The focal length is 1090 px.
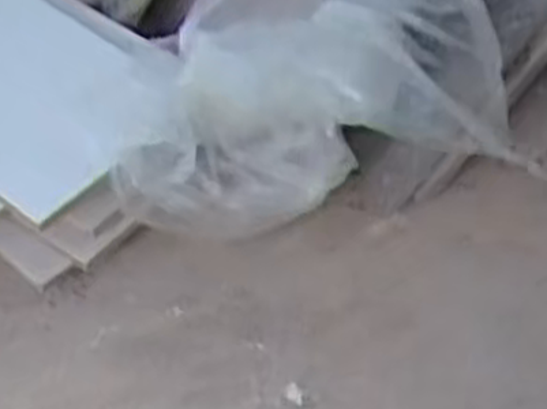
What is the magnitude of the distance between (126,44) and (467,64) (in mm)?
205

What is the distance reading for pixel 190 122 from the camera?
1.819ft

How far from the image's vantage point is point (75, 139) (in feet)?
1.787

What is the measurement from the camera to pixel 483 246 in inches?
24.25

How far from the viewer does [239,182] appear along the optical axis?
0.569 meters

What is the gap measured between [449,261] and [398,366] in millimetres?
75

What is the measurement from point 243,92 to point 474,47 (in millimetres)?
113

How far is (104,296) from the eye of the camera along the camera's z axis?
59.6 centimetres

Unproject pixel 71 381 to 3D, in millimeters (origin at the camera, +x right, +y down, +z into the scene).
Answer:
(-103, 90, 563)

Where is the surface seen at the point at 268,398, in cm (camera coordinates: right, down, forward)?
(-0.3, 9.9, 55.4)

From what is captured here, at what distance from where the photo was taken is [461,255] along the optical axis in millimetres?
612

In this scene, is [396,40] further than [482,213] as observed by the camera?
No

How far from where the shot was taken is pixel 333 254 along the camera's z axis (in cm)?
60.9

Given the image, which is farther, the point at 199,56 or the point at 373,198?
the point at 373,198

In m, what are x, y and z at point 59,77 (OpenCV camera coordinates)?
(-0.110, -0.065, 0.578)

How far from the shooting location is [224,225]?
1.852 ft

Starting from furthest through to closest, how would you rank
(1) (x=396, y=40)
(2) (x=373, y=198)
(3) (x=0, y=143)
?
(2) (x=373, y=198) > (3) (x=0, y=143) > (1) (x=396, y=40)

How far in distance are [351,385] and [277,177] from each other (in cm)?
11.3

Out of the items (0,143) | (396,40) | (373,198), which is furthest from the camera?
(373,198)

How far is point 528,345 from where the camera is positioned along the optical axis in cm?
57.9

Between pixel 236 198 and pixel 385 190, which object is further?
pixel 385 190

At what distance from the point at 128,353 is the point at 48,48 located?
0.168 metres

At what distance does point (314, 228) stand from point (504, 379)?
0.447 ft
